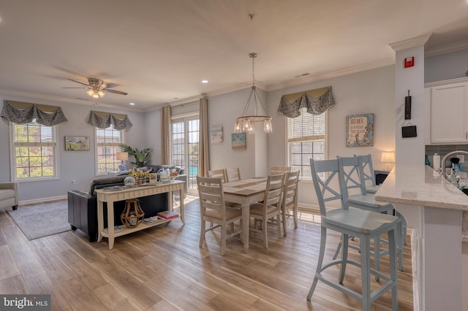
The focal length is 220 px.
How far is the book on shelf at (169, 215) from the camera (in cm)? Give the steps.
Endpoints: (158, 216), (176, 213)
Real span ~ 33.5 cm
Span in the image = sqrt((176 - 158)**2 + (216 - 213)**2) = 18 px
Depth = focal length * real span / span in the image = 220 * 33.5 / 18 = 409.4 cm
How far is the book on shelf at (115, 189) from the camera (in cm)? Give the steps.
Endpoints: (102, 189), (126, 187)
Real span ~ 34.1 cm
Span in the image = sqrt((126 - 102)**2 + (189 - 187)**2) = 24 px
Depth = focal length * real span / span in the image = 220 * 34.1 / 24 = 312.6 cm
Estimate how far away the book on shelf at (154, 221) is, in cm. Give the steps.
Endpoints: (142, 221), (165, 219)
Real span ~ 38.2 cm
Span in the image = sqrt((165 - 142)**2 + (221 - 219)**2) = 23 px
Depth = focal length * real span / span in the image = 220 * 38.2 / 23 = 365.4 cm
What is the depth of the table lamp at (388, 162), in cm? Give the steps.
Endpoints: (387, 151), (387, 170)
Real span ~ 32.6 cm
Span in the image = 170 - 151 = 19 px
Depth = focal length * real span / span in the image = 220 * 32.6 / 19 = 377.5 cm
